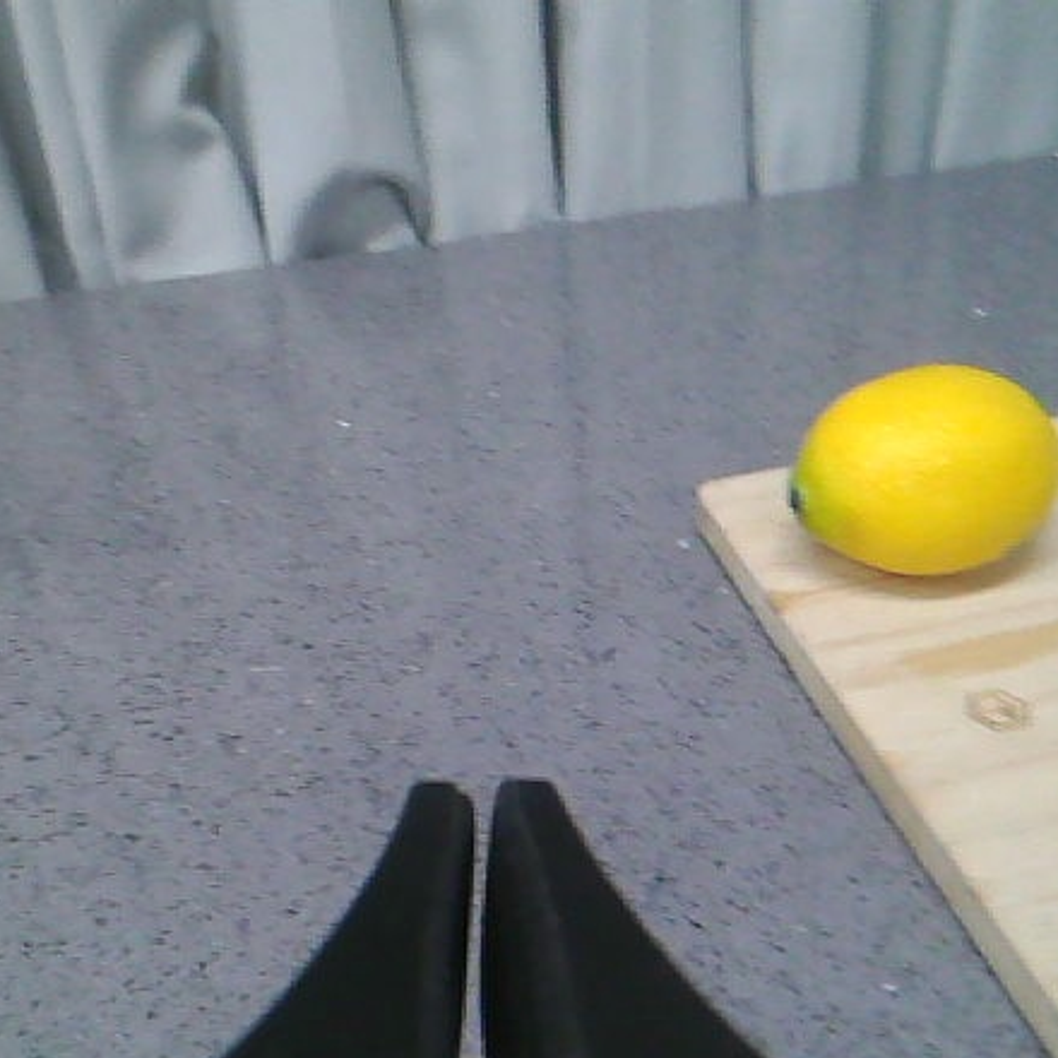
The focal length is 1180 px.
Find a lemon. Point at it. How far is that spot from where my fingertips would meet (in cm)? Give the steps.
Where the fingertips would meet: pixel (478, 865), depth ≈ 11.6 cm
Lemon: pixel (926, 470), depth ≈ 35.7 cm
Ahead = object depth − fingertip depth = 35.7 − 11.6 = 24.1 cm
Right of the fingertips ≈ 13.4 cm
Down from the fingertips ≈ -5.1 cm
Total distance = √(ahead² + right² + down²) = √(24.1² + 13.4² + (-5.1)²) = 28.0 cm
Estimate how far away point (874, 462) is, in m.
0.362
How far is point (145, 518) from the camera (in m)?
0.493
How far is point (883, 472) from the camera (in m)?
0.361
